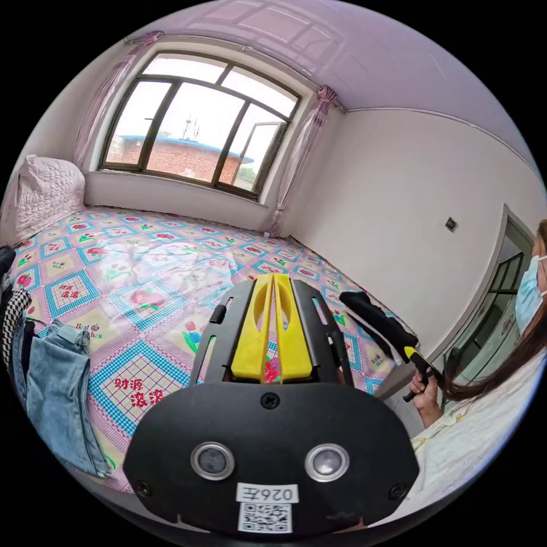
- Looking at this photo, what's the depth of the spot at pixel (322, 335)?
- 76 millimetres
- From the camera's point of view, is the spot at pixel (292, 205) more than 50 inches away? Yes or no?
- yes
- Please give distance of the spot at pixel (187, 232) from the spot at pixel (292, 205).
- 1347 millimetres
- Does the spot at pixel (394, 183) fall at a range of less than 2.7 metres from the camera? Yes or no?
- yes
